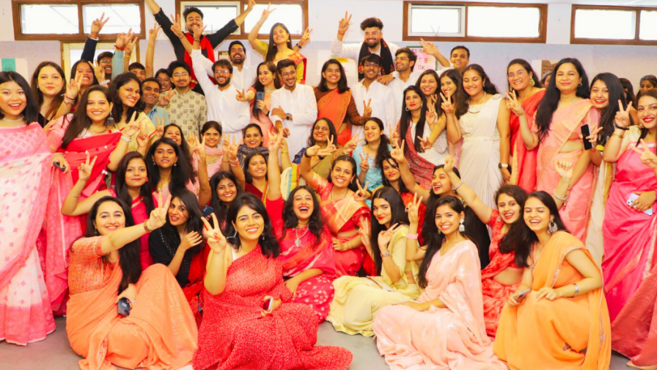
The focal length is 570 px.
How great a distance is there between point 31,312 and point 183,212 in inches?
42.2

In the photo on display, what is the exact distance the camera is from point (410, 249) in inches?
139

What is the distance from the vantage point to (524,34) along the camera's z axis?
20.2ft

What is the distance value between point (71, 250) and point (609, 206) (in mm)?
3190

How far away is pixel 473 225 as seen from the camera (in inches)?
148

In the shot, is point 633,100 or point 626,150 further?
point 633,100

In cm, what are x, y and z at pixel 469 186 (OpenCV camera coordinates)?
(108, 1, 436)

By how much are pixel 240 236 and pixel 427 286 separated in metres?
1.16

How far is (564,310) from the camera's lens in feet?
9.68

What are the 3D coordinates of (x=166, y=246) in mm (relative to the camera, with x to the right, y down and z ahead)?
(-1046, 394, 3705)

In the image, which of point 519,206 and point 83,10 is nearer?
point 519,206

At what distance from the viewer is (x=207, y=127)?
4454mm

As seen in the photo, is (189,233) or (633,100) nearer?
(189,233)

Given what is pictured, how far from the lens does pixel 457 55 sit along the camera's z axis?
510 cm

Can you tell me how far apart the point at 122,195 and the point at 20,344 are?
105cm

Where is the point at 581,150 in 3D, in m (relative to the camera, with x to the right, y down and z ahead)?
(1.68, -0.23, 3.79)

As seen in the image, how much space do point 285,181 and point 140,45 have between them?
9.46 feet

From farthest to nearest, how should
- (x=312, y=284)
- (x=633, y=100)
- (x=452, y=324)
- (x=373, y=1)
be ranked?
(x=373, y=1)
(x=633, y=100)
(x=312, y=284)
(x=452, y=324)

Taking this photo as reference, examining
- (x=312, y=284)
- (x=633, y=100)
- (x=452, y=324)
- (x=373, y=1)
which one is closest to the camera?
(x=452, y=324)

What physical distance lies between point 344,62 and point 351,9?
2.86 feet

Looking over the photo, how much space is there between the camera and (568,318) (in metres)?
2.94

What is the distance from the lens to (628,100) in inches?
180

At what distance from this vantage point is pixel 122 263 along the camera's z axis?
3338 mm
